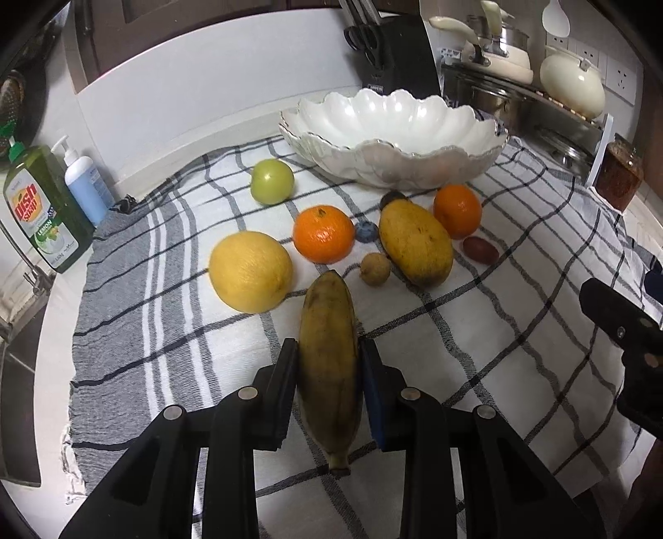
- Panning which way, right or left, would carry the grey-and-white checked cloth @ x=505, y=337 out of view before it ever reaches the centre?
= left
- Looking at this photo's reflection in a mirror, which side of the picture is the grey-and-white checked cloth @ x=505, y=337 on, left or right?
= left
